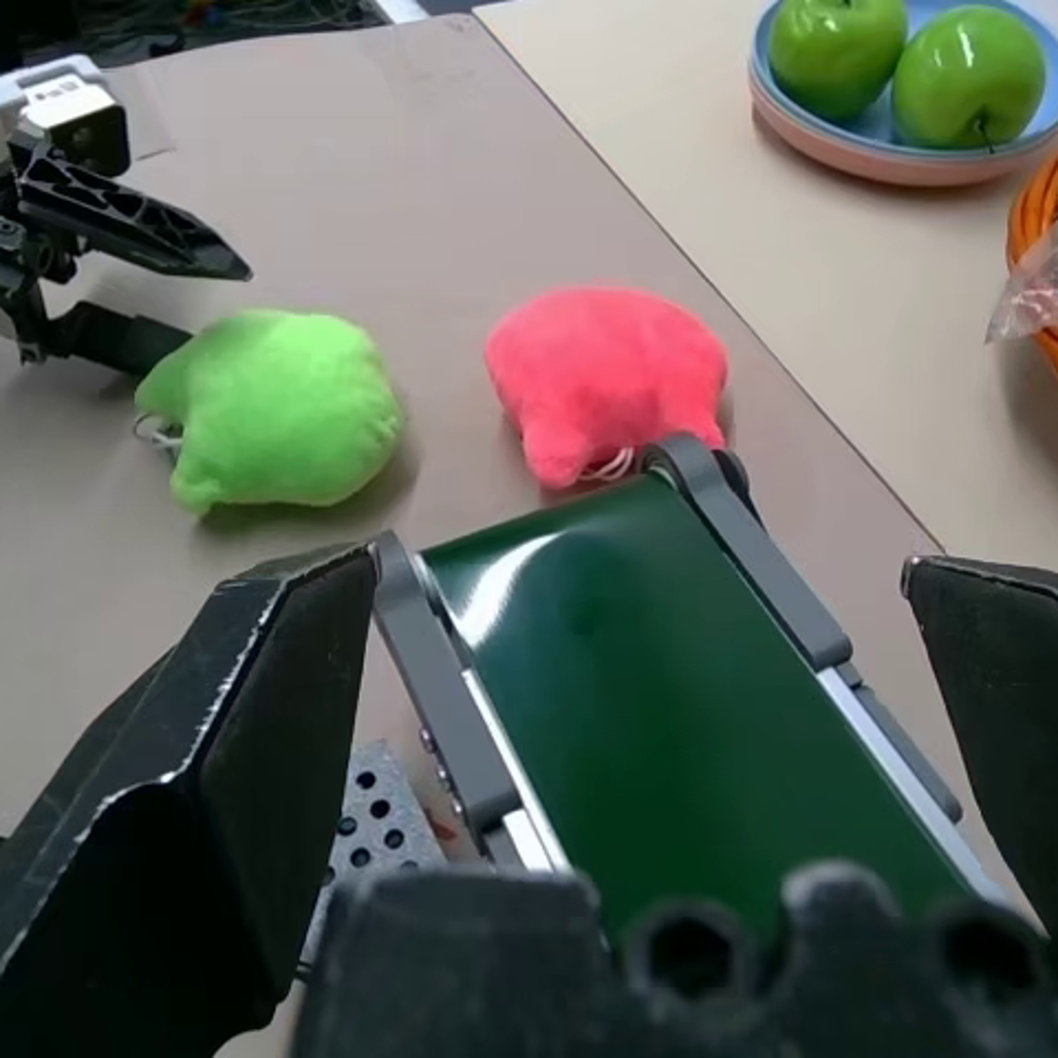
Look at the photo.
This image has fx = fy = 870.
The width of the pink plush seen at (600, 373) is 9.2 centimetres.
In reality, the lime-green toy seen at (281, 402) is 7.9 centimetres wide.
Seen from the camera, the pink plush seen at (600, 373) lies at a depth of 32.5 centimetres.
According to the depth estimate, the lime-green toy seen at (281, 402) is 31.4 centimetres from the camera.
